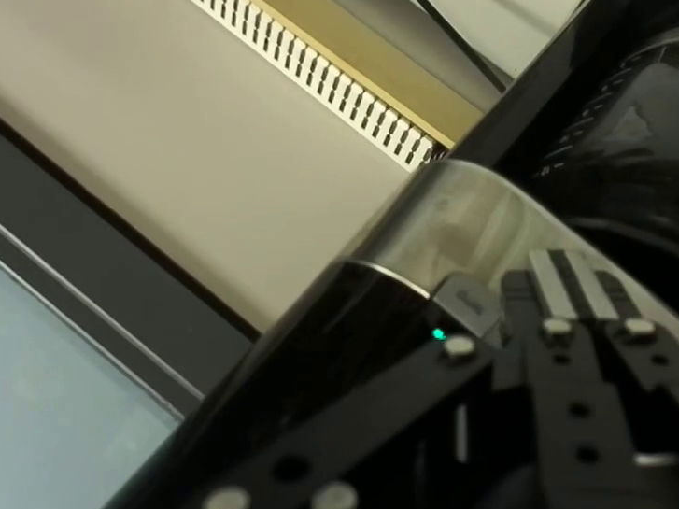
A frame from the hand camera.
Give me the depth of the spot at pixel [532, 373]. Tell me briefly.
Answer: Depth: 11.2cm.
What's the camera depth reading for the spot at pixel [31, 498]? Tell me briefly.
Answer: Looks like 65.1cm.
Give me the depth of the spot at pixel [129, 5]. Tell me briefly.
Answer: Maybe 64.7cm.
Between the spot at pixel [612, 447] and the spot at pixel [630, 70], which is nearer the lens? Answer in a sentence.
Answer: The spot at pixel [612, 447] is the nearer one.
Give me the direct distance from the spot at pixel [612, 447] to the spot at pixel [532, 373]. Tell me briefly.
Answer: Approximately 2.5cm.
